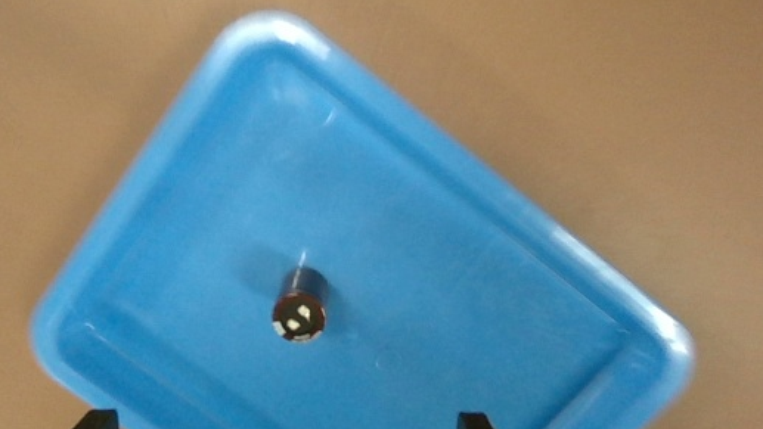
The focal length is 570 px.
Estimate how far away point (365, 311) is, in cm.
36.2
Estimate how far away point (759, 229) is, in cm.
33.9
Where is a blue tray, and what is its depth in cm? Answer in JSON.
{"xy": [287, 161], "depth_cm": 34.0}
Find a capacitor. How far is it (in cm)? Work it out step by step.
Location: (297, 313)
Edge pixels: (277, 302), (324, 306)
Size in the image = sqrt((324 - 277)**2 + (306 - 302)**2) = 47 px
Physical size ~ 2.6 cm
Depth = focal length * physical size / size in the image = 570 * 2.6 / 47 = 31.5 cm
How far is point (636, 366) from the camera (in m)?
0.35
